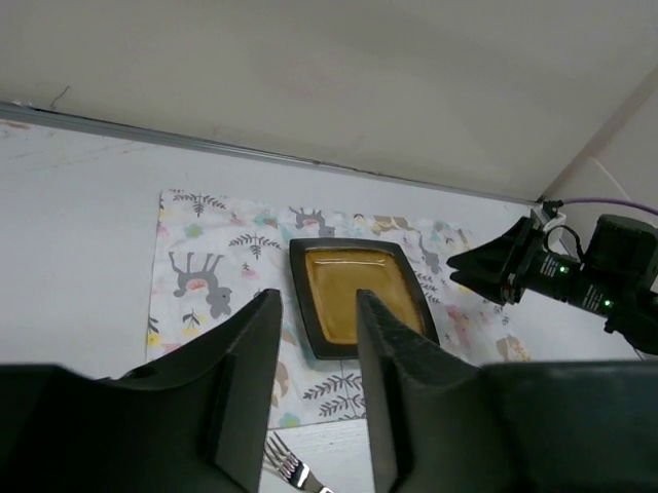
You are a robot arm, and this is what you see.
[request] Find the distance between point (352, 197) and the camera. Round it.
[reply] Looks like 74 cm.
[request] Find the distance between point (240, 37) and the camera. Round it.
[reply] Looks like 59 cm.
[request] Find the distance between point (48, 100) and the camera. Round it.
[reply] Looks like 60 cm.
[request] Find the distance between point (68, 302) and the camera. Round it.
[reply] Looks like 44 cm.
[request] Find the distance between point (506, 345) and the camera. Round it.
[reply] Looks like 63 cm.
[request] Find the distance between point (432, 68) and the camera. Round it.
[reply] Looks like 69 cm.
